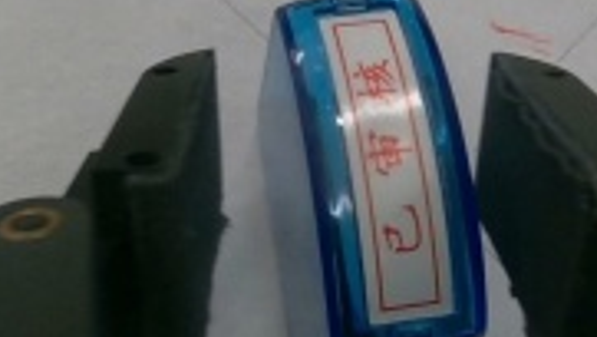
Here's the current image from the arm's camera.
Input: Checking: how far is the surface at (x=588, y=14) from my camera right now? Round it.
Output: About 16 cm
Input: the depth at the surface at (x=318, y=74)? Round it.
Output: About 9 cm
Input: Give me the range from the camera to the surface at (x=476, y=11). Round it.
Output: About 15 cm
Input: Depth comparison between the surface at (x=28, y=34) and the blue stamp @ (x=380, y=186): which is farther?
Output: The surface at (x=28, y=34)
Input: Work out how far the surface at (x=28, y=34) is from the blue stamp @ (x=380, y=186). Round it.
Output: About 9 cm
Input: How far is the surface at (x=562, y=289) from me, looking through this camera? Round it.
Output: About 8 cm
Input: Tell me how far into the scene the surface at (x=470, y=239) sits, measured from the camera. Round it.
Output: About 8 cm
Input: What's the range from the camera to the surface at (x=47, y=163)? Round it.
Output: About 14 cm
